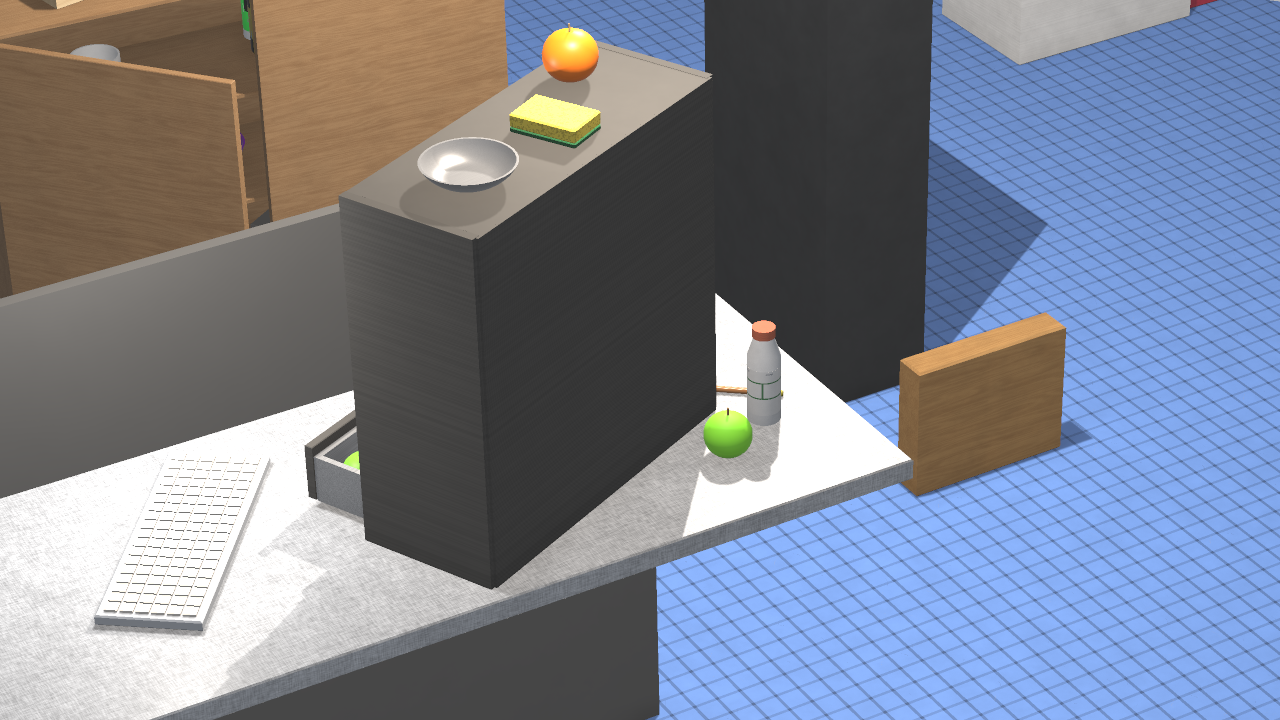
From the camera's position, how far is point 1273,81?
696.3 cm

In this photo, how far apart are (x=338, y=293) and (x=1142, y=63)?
9.682ft

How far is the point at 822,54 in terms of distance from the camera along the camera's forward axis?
5576 mm

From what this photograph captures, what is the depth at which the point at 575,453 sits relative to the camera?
4.08m

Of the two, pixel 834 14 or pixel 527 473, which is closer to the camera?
pixel 527 473

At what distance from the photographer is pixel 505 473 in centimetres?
395.4

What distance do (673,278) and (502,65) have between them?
4.716 ft

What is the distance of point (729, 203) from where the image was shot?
19.773 feet

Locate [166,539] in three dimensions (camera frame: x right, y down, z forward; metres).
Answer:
(-0.572, 0.217, 4.085)

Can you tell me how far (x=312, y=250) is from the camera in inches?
176.33

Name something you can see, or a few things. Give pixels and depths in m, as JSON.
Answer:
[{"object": "sponge", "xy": [555, 121], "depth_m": 3.947}, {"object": "bottle", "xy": [763, 376], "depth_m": 4.264}]

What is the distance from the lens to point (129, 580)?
4013mm

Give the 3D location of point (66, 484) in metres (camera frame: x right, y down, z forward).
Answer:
(-0.716, 0.156, 4.223)

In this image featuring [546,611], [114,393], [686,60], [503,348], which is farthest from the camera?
[686,60]

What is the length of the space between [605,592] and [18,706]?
1357 millimetres

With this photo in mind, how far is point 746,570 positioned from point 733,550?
0.06m

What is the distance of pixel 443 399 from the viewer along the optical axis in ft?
12.82

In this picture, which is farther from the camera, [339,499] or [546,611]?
[546,611]
